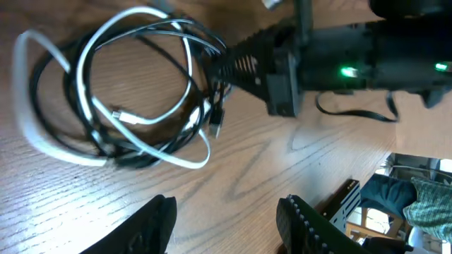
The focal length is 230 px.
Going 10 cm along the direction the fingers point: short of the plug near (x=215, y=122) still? yes
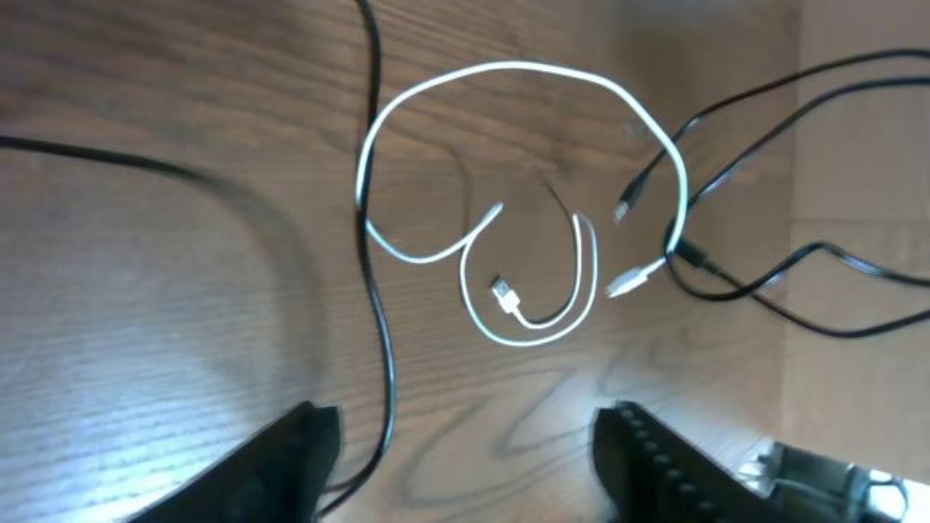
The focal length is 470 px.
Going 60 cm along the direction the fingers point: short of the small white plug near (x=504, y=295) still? no
